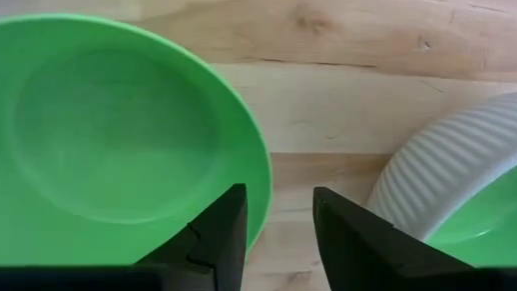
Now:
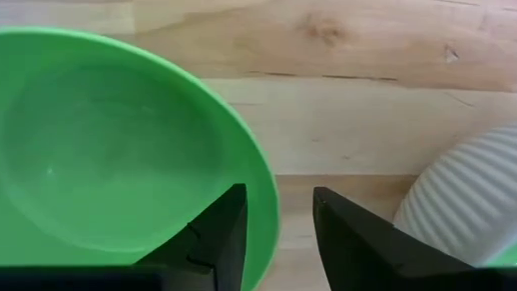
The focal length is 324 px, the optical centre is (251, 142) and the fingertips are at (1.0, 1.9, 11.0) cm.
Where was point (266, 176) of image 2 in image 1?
[263, 155]
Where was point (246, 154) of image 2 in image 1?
[244, 134]
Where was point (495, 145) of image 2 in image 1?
[463, 126]
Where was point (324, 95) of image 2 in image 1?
[312, 80]
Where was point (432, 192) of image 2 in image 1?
[407, 170]
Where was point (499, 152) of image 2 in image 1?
[467, 133]
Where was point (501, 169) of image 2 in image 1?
[470, 149]
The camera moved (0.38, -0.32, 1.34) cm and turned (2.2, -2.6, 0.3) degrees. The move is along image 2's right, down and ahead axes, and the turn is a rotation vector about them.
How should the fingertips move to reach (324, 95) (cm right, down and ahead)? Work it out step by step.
Match in image 1: (312, 80)
Lens distortion: small
Without the rotation = (312, 80) rotated by (-2.2, 2.6, -0.3) degrees = (327, 92)
Parallax in x = 327 - 324 = 3 px, too small to triangulate
Estimated depth ≈ 12.9 cm
Right of the camera = (x - centre x) · depth / focal length = (324 - 251) · 12.9 / 324 = 2.9 cm
Down from the camera = (y - centre y) · depth / focal length = (95 - 142) · 12.9 / 324 = -1.9 cm
Offset = (right, down, depth) - fingertips = (2.9, -1.9, 12.9) - (1.0, 1.9, 11.0) = (1.9, -3.8, 1.9) cm
Between the fingers? no
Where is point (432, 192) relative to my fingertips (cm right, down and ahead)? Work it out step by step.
Match in image 1: (407, 170)
Lens distortion: small
Without the rotation = (407, 170) rotated by (-2.2, 2.6, -0.3) degrees = (426, 183)
Parallax in y = 183 - 192 = -9 px, too small to triangulate
Estimated depth ≈ 11.6 cm
Right of the camera = (x - centre x) · depth / focal length = (432 - 251) · 11.6 / 324 = 6.5 cm
Down from the camera = (y - centre y) · depth / focal length = (192 - 142) · 11.6 / 324 = 1.8 cm
Offset = (right, down, depth) - fingertips = (6.5, 1.8, 11.6) - (1.0, 1.9, 11.0) = (5.5, -0.1, 0.6) cm
Between the fingers? no
